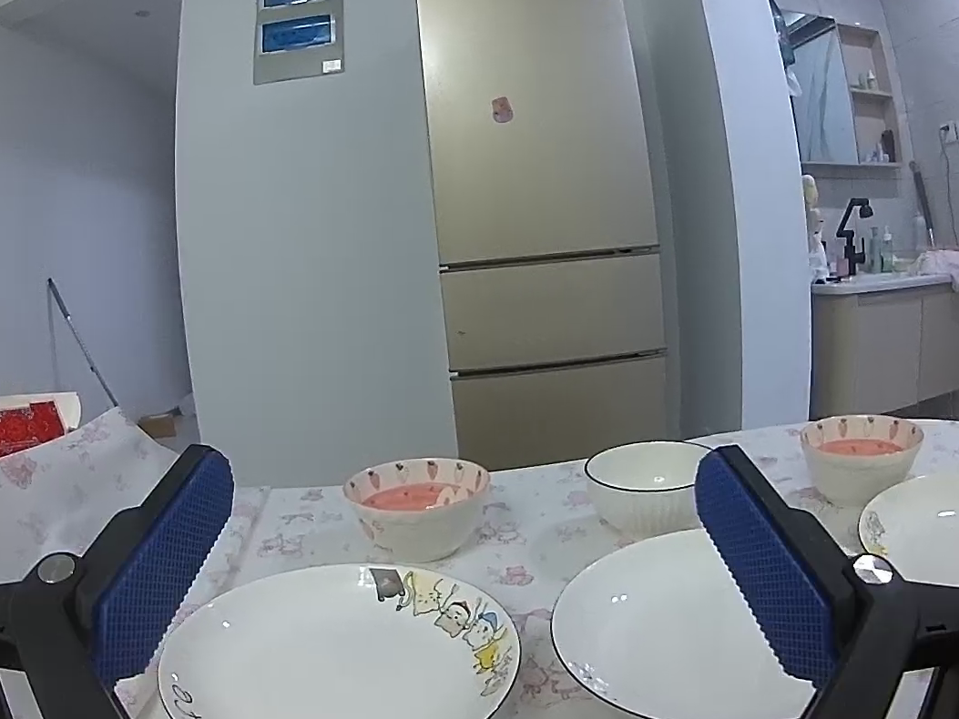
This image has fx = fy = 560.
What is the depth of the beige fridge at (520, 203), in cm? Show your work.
True size ≈ 50.0 cm
Endpoints: (436, 211), (652, 193)
Apparent size = √((652 - 436)² + (211 - 193)²) = 217 px
Distance from the camera = focal length × true size / apparent size = 560 × 50.0 / 217 = 129.0 cm
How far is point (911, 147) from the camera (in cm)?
171.1
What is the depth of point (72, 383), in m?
2.406
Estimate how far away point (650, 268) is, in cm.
124.2
